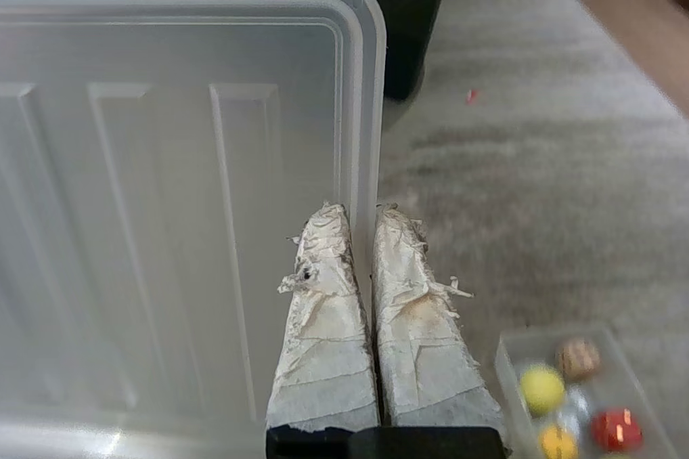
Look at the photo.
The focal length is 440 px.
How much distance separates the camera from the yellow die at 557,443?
0.608 meters
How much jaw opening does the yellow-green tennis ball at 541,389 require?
0.069 meters
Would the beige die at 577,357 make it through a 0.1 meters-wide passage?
yes
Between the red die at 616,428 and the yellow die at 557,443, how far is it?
0.095 meters
